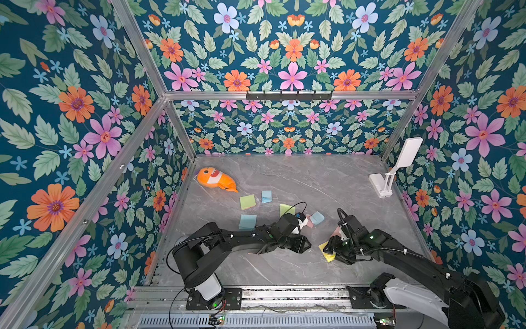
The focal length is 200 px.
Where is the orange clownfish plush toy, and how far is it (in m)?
(209, 176), 1.009 m
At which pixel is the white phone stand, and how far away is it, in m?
(383, 186), 1.009 m
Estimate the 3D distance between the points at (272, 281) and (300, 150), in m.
0.741
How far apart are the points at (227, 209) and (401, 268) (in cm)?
75.4
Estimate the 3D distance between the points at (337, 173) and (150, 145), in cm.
94.7
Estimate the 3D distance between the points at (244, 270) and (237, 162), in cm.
60.4
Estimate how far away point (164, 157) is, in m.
0.996
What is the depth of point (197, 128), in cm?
111.0
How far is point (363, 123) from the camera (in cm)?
109.5
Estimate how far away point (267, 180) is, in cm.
111.7
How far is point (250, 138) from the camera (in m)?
1.172
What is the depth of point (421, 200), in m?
0.967
